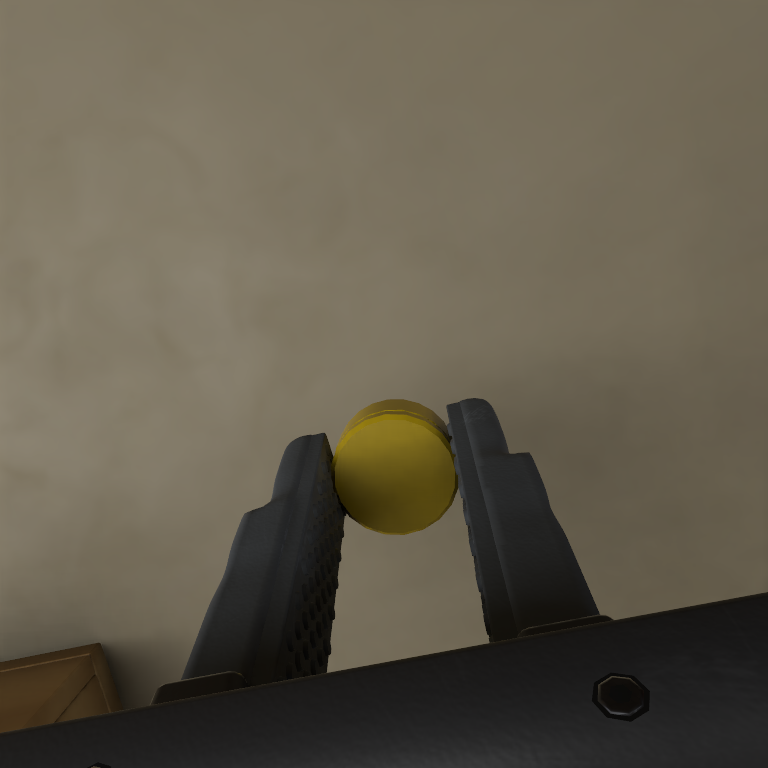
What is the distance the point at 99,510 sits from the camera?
0.26 meters

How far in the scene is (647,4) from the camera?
0.690 feet

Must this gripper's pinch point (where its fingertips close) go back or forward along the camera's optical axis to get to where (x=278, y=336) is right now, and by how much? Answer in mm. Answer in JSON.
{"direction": "forward", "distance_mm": 86}

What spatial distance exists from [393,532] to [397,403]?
3.0 centimetres

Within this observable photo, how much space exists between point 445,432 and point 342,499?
0.03m

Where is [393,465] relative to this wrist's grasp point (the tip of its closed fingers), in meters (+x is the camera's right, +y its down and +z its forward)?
(-0.001, 0.002, -0.013)

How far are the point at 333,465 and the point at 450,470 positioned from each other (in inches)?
1.05

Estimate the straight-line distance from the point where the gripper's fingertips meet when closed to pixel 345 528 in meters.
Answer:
0.11

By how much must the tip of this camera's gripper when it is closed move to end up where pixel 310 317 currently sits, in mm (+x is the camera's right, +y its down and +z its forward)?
(-31, -42, 84)

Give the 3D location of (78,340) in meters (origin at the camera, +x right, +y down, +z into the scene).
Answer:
(-0.121, -0.017, 0.244)

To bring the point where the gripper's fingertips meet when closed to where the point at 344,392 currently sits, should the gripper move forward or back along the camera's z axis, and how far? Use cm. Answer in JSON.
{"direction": "forward", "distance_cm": 8.8}

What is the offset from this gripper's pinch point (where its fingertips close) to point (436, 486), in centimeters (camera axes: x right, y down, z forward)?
(0.9, 0.6, -1.2)

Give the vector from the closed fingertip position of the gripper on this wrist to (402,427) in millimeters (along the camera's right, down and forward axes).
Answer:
(1, -7, -15)

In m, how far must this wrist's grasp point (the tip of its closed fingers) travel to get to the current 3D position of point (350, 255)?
0.10

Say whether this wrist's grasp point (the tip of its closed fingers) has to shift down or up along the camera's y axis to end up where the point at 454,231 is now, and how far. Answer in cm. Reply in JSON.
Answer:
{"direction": "up", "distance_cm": 7.3}

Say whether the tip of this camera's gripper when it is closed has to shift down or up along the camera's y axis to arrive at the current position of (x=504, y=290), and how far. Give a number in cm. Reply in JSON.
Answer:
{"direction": "up", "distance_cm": 5.2}

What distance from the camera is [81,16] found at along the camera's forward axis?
0.731 ft

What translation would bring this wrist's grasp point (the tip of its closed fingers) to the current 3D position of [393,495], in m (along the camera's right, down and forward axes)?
(0.000, 0.009, -0.011)

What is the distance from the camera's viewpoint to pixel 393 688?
60mm

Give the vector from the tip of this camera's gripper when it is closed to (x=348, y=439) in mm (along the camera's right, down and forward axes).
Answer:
(-11, -4, -13)
